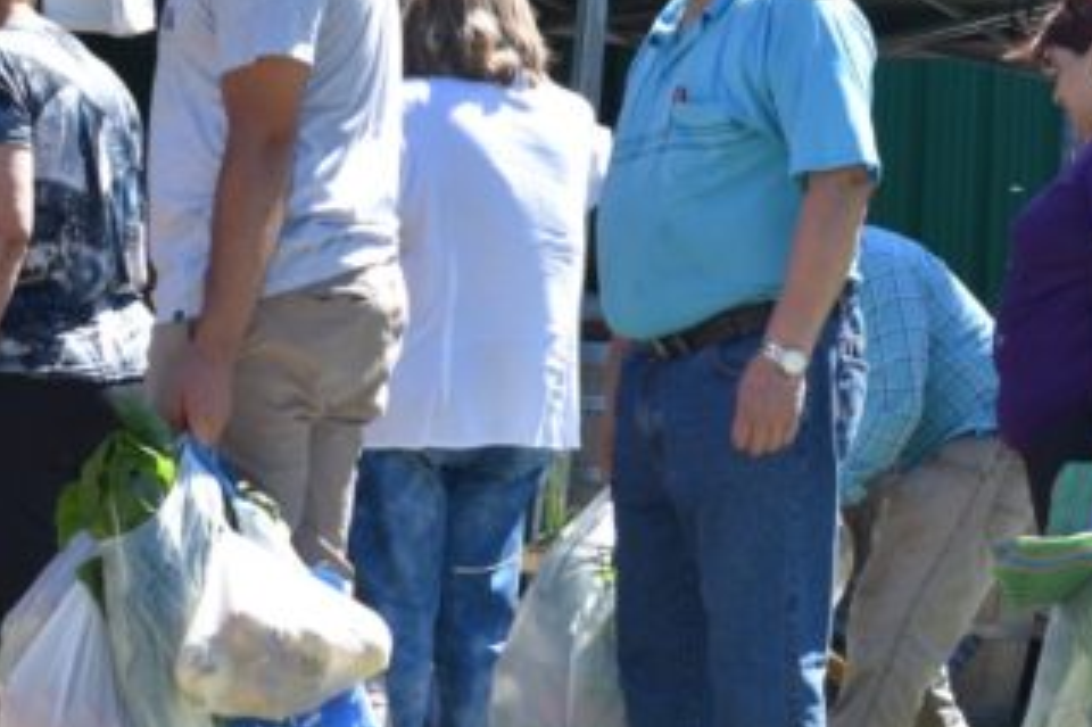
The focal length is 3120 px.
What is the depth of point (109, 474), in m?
3.945
